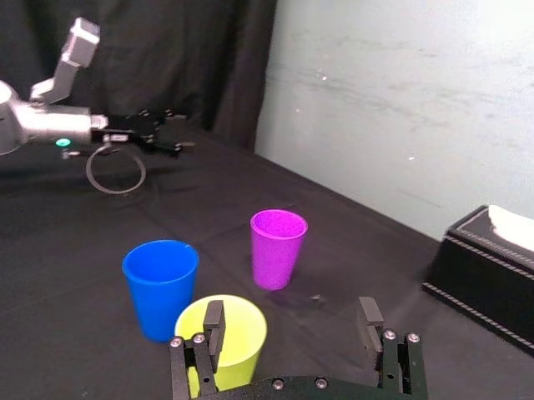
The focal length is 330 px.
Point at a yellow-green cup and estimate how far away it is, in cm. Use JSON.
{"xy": [238, 334], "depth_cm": 26.7}
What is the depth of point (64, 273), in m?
0.379
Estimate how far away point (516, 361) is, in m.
0.341
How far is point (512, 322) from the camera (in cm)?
35.4
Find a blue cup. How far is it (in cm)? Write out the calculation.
Location: (160, 284)
Opposite edges: (131, 299), (195, 280)
Span in pixels = √((195 − 131)² + (299 − 280)²) = 67 px
Actual span ≈ 5.7 cm
Distance = focal length × actual span / span in pixels = 330 × 5.7 / 67 = 28.1 cm
